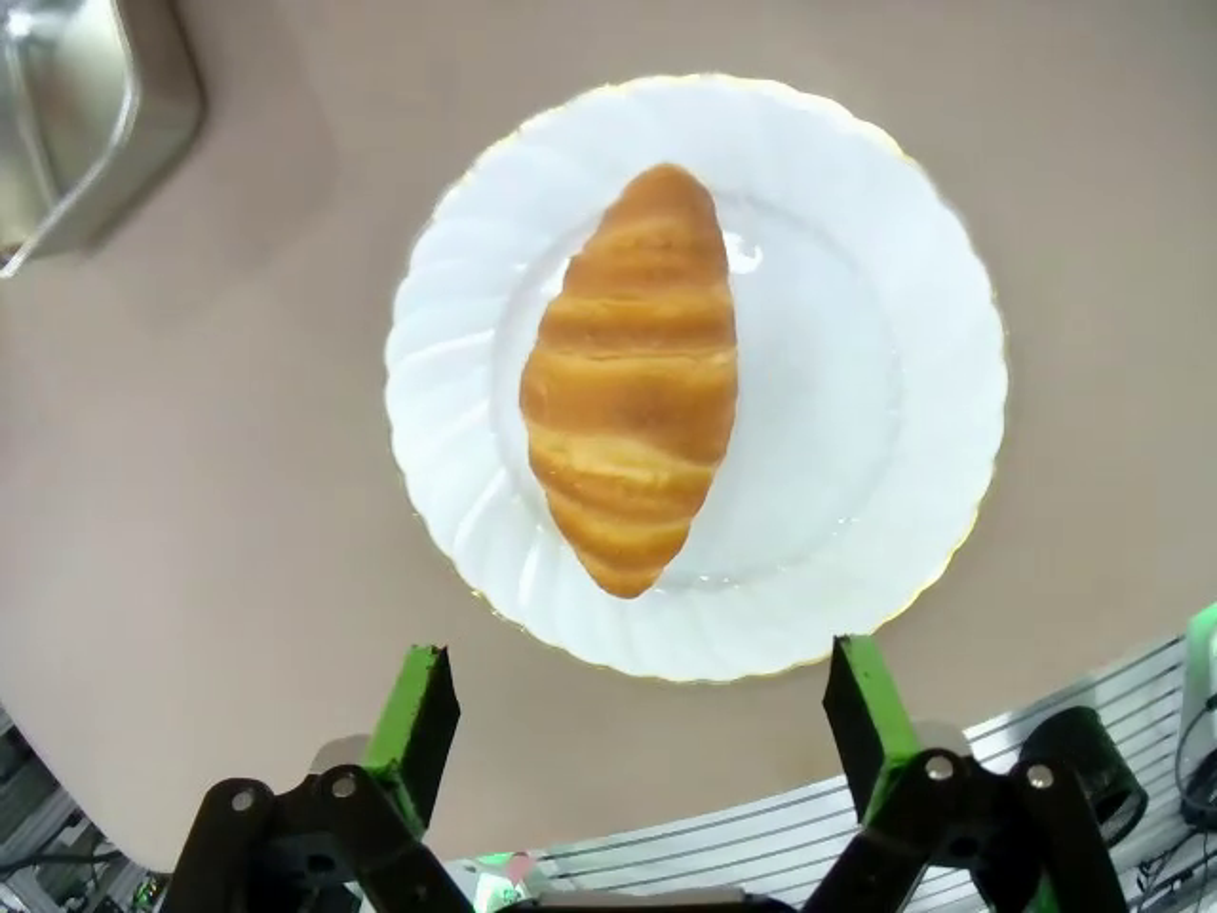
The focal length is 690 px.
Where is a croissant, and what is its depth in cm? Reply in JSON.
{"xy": [628, 385], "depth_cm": 19.5}
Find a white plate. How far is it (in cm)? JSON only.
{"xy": [856, 474], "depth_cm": 23.7}
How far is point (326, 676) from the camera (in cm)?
31.1
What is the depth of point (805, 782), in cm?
30.2
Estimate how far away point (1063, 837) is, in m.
0.073
